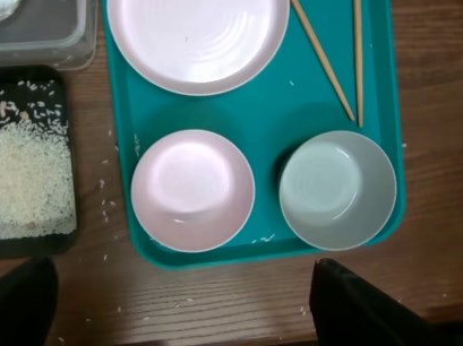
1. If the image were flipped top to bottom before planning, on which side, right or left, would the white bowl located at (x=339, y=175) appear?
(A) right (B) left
(A)
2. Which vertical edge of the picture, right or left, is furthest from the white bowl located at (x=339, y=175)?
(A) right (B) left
(B)
